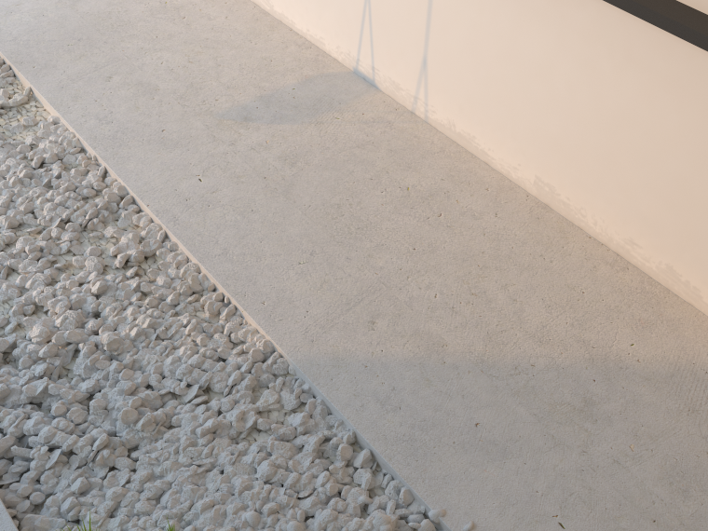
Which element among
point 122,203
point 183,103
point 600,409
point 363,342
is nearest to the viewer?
point 600,409

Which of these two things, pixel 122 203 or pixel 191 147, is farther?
pixel 191 147

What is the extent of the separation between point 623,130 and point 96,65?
2.12m

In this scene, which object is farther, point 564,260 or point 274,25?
point 274,25

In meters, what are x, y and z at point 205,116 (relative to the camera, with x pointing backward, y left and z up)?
(-3.18, 0.56, 0.55)

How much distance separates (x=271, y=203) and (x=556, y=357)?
1081mm

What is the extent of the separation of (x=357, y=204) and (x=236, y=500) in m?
1.18

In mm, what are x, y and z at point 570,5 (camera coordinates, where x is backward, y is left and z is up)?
(-2434, -604, 719)

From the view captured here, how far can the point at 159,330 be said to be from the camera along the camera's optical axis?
239 cm

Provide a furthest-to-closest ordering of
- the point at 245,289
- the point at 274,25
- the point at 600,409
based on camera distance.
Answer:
the point at 274,25
the point at 245,289
the point at 600,409

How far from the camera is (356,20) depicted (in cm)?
328

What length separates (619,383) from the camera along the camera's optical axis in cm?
225

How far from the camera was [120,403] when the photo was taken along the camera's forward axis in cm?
214

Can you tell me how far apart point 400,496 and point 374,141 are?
1.50 m

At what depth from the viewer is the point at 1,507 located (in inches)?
73.0

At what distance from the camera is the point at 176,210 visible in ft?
9.09

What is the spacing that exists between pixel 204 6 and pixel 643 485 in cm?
284

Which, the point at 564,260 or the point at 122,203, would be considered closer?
the point at 564,260

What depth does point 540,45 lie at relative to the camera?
2.58 meters

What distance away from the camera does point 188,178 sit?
114 inches

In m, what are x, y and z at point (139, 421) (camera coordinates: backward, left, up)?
(-2.13, 0.57, -0.41)

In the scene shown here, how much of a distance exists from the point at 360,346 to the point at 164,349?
56 centimetres

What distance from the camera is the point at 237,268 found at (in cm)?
256
